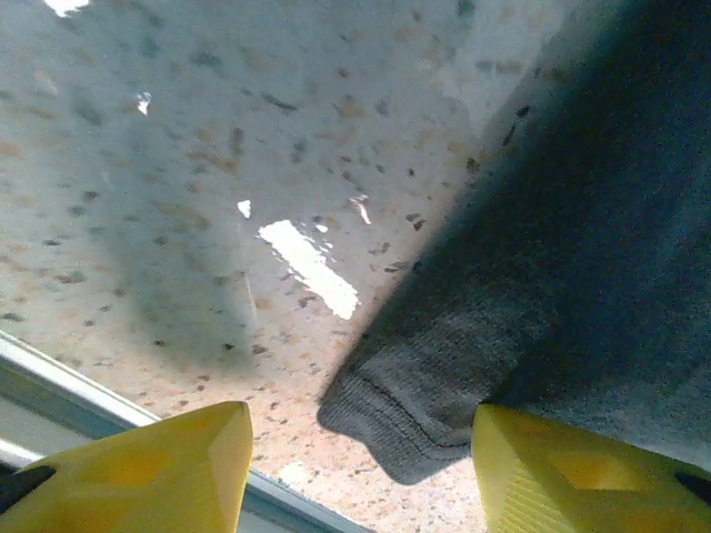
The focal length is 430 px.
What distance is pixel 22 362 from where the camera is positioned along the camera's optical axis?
0.092 metres

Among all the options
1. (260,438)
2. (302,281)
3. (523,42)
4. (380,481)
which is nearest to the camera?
(523,42)

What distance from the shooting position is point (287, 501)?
5.66 inches

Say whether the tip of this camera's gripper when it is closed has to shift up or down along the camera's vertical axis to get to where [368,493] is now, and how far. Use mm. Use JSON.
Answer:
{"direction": "down", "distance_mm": 43}

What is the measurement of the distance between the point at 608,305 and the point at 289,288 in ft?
0.217

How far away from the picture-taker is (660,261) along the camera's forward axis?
8.4 cm

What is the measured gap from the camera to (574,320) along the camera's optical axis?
0.299ft

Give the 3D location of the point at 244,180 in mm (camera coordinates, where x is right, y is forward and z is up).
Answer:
(-18, 71, 14)

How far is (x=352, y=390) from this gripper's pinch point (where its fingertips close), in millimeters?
12

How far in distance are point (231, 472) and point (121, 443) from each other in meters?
0.020

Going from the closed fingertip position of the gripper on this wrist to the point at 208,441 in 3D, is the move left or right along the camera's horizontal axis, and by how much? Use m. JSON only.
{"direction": "left", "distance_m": 0.026}

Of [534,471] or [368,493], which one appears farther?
[368,493]

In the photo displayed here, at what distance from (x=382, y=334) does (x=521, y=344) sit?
0.030 m

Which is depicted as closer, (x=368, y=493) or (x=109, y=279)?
(x=109, y=279)

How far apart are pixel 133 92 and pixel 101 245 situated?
29mm

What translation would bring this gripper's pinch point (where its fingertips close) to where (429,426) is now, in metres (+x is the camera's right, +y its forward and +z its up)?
(0.017, 0.014, -0.006)

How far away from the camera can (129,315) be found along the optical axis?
0.284 ft

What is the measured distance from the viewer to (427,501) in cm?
15.4

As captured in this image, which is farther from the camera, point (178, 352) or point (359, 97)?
point (178, 352)

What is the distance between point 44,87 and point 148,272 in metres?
0.034

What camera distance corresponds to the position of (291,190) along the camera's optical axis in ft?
0.239

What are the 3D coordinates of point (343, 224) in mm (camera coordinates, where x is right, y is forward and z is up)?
(-2, 78, 7)

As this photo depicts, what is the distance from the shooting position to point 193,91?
0.202 ft

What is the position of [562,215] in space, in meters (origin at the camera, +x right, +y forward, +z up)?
(0.038, 0.079, 0.009)

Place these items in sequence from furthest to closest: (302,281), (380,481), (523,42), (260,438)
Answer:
1. (380,481)
2. (260,438)
3. (302,281)
4. (523,42)

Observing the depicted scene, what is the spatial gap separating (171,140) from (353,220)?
3.2 cm

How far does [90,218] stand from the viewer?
72 mm
